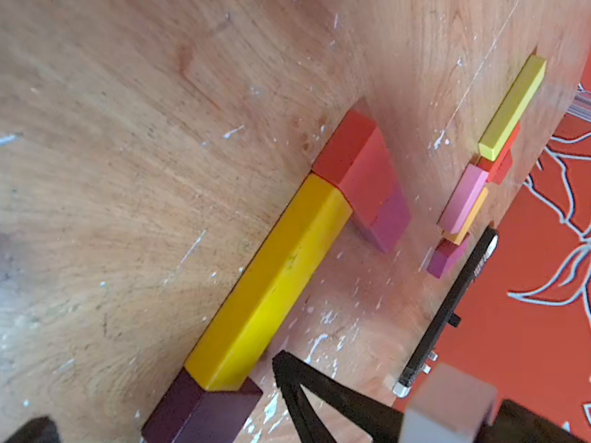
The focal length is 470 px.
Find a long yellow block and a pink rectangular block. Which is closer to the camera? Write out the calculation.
Long yellow block: at (252, 313), depth ≈ 18.5 cm
Pink rectangular block: at (469, 185), depth ≈ 41.3 cm
Comparison: 18.5 < 41.3
Closer: long yellow block
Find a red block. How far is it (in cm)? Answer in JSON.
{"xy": [354, 163], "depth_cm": 19.0}
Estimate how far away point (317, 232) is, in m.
0.195
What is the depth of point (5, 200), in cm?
9.7
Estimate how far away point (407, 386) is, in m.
0.684
